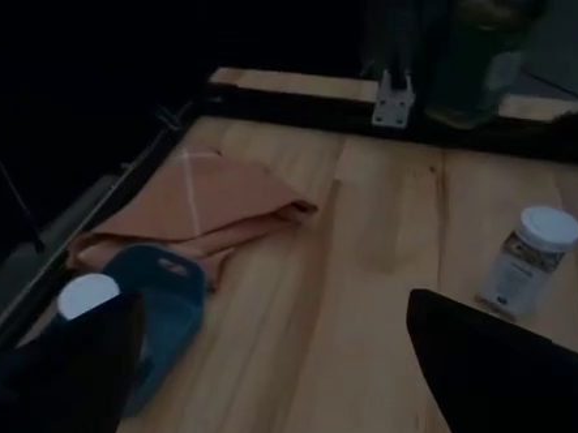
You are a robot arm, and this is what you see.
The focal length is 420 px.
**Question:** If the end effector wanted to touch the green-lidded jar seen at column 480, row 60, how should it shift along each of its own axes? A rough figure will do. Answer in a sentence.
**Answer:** The TCP reaches the green-lidded jar seen at column 480, row 60 after a tool-frame translation of 16 centimetres to the right, 7 centimetres up and 22 centimetres forward.

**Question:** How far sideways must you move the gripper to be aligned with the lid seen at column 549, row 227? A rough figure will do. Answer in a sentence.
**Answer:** Seen from the wrist camera, the lid seen at column 549, row 227 is offset from the fingertips by 24 centimetres to the right.

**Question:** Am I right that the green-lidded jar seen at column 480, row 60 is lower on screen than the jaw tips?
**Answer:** No.

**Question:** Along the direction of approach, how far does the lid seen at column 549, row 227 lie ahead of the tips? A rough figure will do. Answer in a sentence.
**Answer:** The approach-axis offset between the TCP and the lid seen at column 549, row 227 is 23 centimetres.

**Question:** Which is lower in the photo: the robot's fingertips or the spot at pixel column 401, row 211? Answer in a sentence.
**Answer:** In the photo, the robot's fingertips appear lower than the spot at pixel column 401, row 211.

